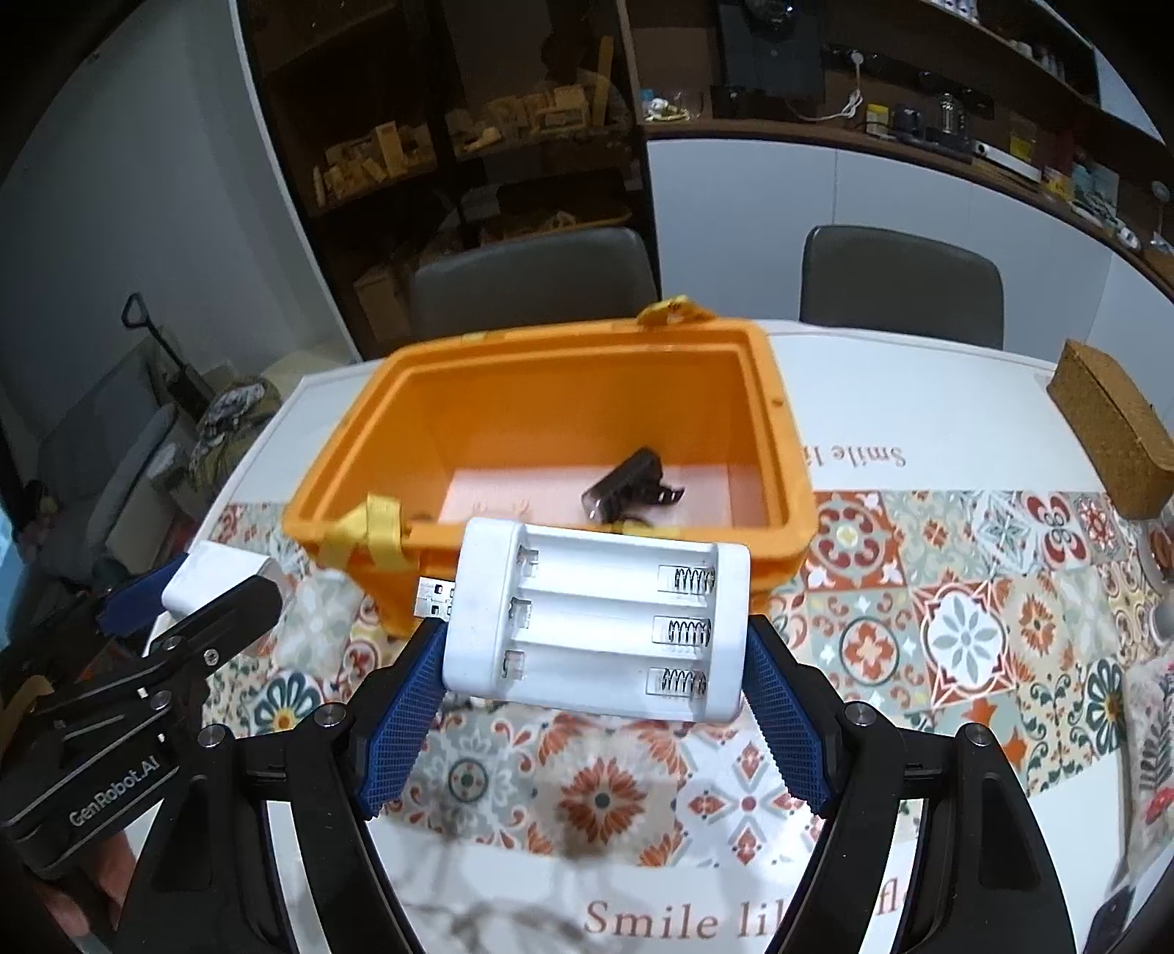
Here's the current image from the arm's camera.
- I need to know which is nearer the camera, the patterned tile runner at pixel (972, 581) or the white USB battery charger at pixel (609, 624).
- the white USB battery charger
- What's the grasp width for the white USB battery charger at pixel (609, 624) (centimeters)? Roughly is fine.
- roughly 5 centimeters
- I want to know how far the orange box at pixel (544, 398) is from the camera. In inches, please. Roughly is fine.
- roughly 14 inches
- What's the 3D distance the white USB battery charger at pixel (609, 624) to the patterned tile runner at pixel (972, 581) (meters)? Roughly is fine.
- roughly 0.36 meters
